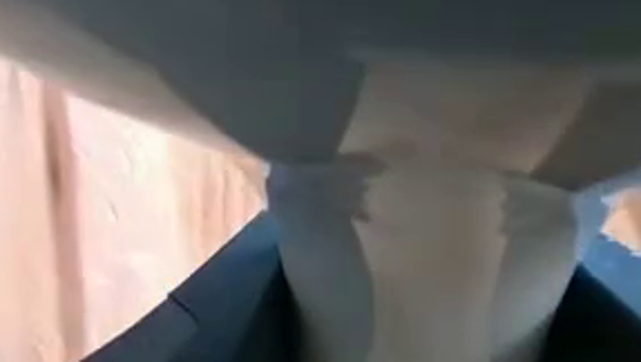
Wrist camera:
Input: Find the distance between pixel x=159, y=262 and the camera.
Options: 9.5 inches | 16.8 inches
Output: 9.5 inches
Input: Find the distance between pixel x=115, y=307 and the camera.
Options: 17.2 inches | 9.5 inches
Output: 9.5 inches
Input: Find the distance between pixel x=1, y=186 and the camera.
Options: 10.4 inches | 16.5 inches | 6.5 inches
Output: 10.4 inches
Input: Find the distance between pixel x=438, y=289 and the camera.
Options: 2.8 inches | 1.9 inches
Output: 2.8 inches
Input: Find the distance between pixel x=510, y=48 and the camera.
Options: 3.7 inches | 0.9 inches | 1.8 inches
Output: 1.8 inches
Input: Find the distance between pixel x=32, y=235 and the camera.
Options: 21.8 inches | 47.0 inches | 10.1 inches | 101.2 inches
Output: 10.1 inches
